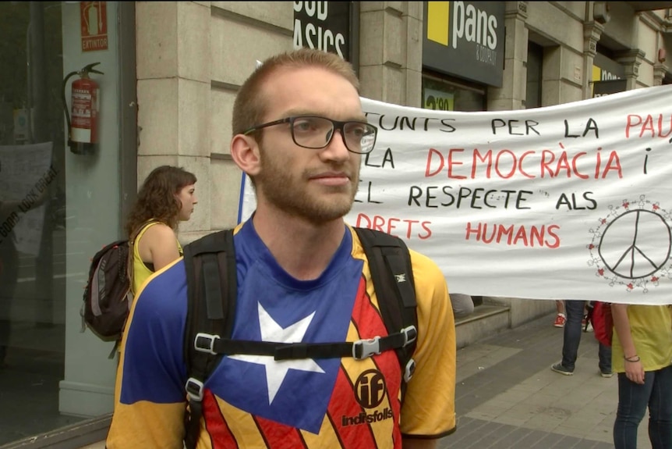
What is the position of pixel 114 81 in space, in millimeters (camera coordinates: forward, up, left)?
(5152, 1060, 1642)

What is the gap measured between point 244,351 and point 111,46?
4.18 meters

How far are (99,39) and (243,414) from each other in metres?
4.26

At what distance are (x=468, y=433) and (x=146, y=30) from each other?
3.93 metres

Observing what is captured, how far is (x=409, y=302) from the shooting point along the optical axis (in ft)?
5.46

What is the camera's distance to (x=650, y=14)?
1612cm

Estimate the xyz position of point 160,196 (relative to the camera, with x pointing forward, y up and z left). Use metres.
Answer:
(4.10, 0.17, 1.03)

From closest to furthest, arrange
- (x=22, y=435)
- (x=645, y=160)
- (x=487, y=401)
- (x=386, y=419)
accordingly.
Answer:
(x=386, y=419), (x=645, y=160), (x=22, y=435), (x=487, y=401)

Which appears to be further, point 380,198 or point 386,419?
point 380,198

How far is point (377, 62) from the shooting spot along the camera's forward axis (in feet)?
24.4

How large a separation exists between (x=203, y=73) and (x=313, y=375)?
13.5 feet

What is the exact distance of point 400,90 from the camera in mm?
7676

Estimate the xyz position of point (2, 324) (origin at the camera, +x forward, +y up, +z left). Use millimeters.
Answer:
(4828, -695, 2321)

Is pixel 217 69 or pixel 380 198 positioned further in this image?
pixel 217 69

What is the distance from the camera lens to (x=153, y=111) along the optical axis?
5164mm

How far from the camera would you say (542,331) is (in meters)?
9.91

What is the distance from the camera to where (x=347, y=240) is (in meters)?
1.76

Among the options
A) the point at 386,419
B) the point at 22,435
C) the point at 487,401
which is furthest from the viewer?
the point at 487,401

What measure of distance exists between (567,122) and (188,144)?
8.94ft

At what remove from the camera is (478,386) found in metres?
6.80

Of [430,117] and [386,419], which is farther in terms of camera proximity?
[430,117]

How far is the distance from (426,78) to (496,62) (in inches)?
69.4

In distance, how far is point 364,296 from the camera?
5.49ft
